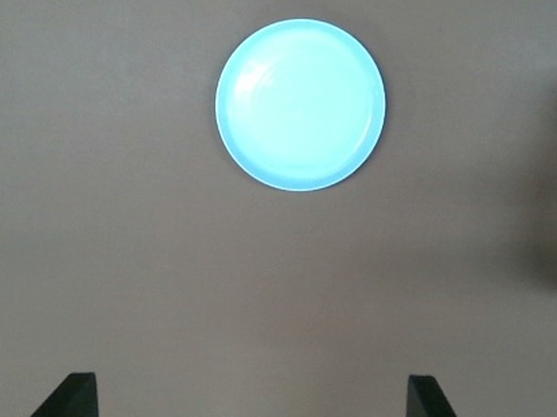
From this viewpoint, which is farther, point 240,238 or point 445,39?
point 240,238

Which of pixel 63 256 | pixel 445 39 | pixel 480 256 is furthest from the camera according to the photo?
pixel 63 256

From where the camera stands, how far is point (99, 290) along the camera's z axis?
2.143 ft

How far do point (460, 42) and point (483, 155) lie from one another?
126 millimetres

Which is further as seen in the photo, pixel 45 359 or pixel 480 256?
pixel 45 359

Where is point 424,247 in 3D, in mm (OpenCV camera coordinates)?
(170, 45, 610)

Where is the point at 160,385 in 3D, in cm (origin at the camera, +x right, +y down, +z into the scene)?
(-15.0, 22.5, 67.0)

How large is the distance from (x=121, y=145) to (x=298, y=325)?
30.2cm

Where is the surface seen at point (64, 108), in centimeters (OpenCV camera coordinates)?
(-25.1, -11.7, 61.6)

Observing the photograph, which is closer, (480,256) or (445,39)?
(445,39)

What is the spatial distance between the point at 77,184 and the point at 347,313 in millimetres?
359

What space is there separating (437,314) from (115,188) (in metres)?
0.41

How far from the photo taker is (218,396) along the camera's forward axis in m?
0.67

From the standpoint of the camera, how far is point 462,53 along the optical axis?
1.864 ft

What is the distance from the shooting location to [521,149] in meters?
0.58

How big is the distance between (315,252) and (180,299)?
0.17m

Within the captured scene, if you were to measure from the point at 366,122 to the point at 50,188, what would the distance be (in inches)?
15.08

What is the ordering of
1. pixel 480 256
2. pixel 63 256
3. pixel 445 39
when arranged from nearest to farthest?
pixel 445 39, pixel 480 256, pixel 63 256

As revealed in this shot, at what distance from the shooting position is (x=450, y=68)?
22.53 inches

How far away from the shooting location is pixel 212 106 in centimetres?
60.2

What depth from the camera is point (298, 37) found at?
572 millimetres

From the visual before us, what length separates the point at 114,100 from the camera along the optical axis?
60.9cm

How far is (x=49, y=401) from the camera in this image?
0.13m
